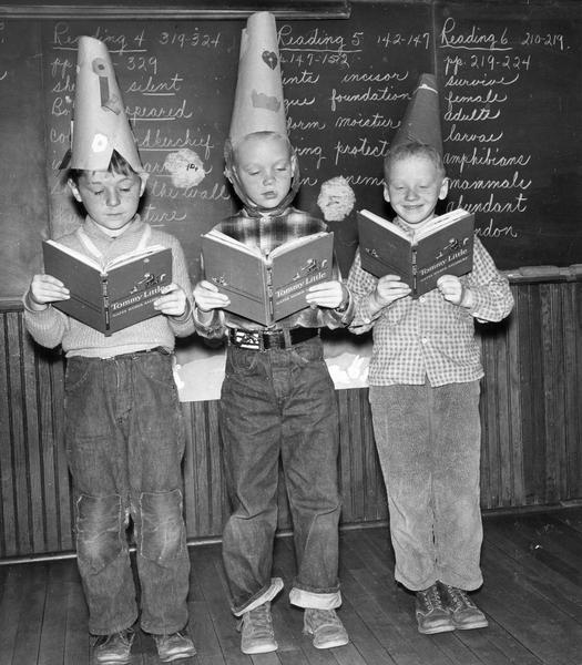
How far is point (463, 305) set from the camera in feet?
7.36

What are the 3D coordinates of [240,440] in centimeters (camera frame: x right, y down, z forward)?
(-13, 27, 221)

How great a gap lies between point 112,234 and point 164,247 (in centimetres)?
21

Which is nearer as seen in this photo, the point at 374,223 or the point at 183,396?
the point at 374,223

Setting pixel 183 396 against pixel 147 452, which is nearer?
pixel 147 452

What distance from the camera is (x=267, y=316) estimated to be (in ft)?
6.72

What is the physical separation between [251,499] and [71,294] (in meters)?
0.67

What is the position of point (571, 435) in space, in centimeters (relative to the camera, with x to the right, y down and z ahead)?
(105, 39, 336)

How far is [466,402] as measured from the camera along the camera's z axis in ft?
7.50

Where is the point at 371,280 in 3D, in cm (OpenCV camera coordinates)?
(21, -14, 237)

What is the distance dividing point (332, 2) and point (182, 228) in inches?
35.9

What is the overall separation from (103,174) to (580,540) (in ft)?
6.29

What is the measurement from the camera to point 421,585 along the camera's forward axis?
2.30 metres

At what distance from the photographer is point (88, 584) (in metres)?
2.15

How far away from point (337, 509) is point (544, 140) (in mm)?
1683

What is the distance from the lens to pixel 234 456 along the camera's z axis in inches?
87.4

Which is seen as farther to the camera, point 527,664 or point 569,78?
point 569,78

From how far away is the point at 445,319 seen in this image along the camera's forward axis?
7.55 ft

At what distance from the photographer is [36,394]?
9.78ft

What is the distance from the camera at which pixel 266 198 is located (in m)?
2.18

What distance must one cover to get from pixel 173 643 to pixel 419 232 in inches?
45.7
